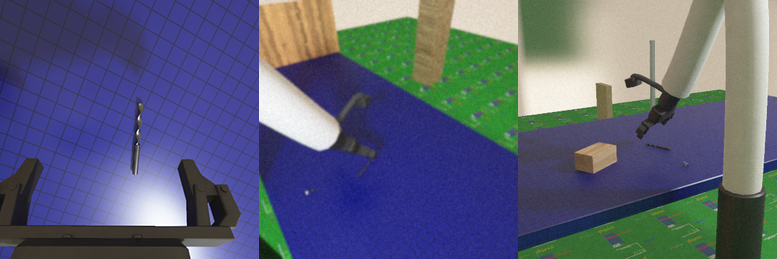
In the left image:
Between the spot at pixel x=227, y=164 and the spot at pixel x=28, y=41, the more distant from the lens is the spot at pixel x=227, y=164.
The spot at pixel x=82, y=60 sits 5.9 inches from the camera.
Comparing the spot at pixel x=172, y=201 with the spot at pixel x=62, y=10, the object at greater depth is the spot at pixel x=172, y=201.
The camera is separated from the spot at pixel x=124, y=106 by 6.5 inches.
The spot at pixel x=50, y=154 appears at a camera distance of 6.6 inches.
